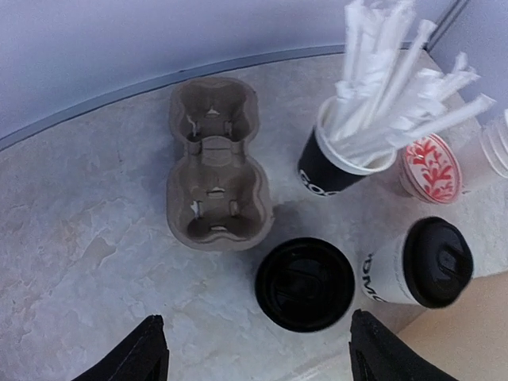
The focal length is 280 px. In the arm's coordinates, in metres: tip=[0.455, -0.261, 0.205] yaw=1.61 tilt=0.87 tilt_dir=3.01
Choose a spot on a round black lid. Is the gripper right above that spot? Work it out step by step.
Round black lid: pixel (303, 283)
Where the gripper would land: (221, 312)
Gap right in the image ~ 0.073 m
Gap up in the image ~ 0.026 m
Image right, in the arm's axes = (cos(yaw), sin(yaw)) = (cos(1.61), sin(1.61)) = (-0.039, 0.999)
Image up, in the arm's axes = (-sin(yaw), cos(yaw)) = (-0.999, -0.039)
Move = gap right * image right + gap up * image up = 0.073 * (-0.039, 0.999) + 0.026 * (-0.999, -0.039) = (-0.029, 0.072) m
New position = tip + move = (0.455, -0.261) + (-0.029, 0.072) = (0.426, -0.189) m
Distance to move = sqrt((-0.029)**2 + 0.072**2) = 0.078 m
Lined up (within 0.02 m)? 0.078 >= 0.02, so no
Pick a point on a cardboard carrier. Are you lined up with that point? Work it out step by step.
Cardboard carrier: pixel (213, 167)
Where the gripper would land: (221, 312)
Gap right in the image ~ -0.012 m
Gap up in the image ~ 0.150 m
Image right, in the arm's axes = (cos(yaw), sin(yaw)) = (cos(1.61), sin(1.61)) = (-0.039, 0.999)
Image up, in the arm's axes = (-sin(yaw), cos(yaw)) = (-0.999, -0.039)
Move = gap right * image right + gap up * image up = -0.012 * (-0.039, 0.999) + 0.150 * (-0.999, -0.039) = (-0.149, -0.018) m
New position = tip + move = (0.455, -0.261) + (-0.149, -0.018) = (0.306, -0.279) m
Distance to move = sqrt((-0.149)**2 + (-0.018)**2) = 0.150 m
Lined up (within 0.02 m)? 0.150 >= 0.02, so no
